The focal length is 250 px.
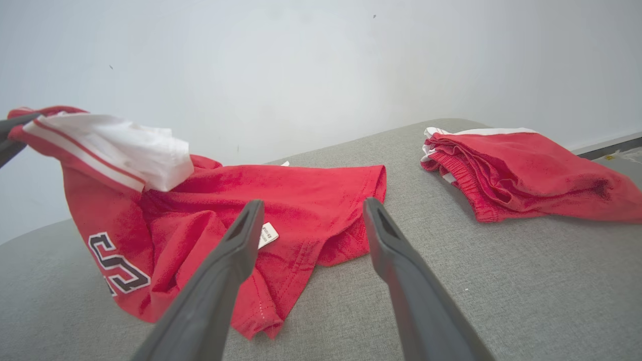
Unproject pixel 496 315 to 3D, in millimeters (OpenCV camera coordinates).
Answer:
(123, 94, 160)

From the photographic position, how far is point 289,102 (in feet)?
1.970

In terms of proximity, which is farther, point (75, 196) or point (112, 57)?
point (112, 57)

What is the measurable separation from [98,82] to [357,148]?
583 millimetres

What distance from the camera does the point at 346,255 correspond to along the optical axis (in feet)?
0.735

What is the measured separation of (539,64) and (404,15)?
377 millimetres

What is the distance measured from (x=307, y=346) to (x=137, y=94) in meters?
0.639

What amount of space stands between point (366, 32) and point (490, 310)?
22.54 inches

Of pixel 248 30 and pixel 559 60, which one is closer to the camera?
pixel 248 30

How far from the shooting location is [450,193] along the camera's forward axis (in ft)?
0.881

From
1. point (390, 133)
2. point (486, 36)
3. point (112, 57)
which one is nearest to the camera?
point (390, 133)

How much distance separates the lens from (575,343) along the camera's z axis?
13.7cm

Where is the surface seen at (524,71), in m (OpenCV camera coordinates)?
(0.512, -0.276, 0.615)

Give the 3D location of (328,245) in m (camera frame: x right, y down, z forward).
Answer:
(0.007, 0.063, 0.232)

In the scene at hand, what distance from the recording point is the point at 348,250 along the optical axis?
0.225 m

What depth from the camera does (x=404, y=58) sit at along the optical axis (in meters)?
0.586

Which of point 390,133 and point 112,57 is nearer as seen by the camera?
point 390,133

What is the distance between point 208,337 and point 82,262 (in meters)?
0.377

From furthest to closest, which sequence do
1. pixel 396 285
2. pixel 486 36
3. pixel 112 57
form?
pixel 486 36 → pixel 112 57 → pixel 396 285

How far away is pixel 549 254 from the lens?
0.187 metres

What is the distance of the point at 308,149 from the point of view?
2.141 ft

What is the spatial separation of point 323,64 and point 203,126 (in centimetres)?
31.9

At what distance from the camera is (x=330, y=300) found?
19.3cm
